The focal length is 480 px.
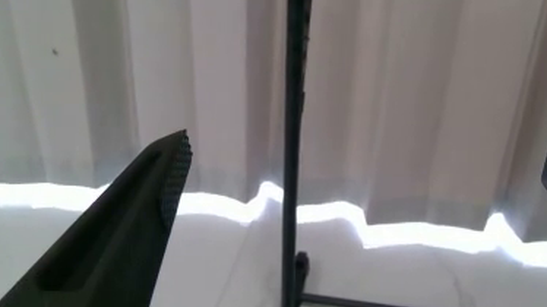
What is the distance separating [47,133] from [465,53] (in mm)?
1127

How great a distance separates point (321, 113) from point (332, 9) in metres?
0.262

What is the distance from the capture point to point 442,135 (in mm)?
1173

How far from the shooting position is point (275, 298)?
39.36 inches

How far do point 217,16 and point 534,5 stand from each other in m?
0.717

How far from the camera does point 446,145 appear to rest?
1.180 m

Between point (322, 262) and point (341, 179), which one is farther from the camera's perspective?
point (341, 179)

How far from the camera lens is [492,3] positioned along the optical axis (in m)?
0.997

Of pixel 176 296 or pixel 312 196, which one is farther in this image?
pixel 312 196

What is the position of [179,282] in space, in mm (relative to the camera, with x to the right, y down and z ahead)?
(-198, 278, 1038)

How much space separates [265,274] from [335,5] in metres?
0.631

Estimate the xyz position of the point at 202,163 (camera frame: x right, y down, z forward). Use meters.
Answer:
(-0.185, 0.027, 1.294)

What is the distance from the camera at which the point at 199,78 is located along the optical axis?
122.8 cm

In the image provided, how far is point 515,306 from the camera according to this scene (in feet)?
3.212

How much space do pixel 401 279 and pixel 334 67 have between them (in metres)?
0.527

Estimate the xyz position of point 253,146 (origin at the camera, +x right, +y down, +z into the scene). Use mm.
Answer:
(-49, -15, 1267)

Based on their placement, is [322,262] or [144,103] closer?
[322,262]

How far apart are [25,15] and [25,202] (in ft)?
1.526

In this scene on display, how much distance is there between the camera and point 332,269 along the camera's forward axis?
1075 millimetres

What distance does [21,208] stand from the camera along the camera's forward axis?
1253mm

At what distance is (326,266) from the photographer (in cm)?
108.4
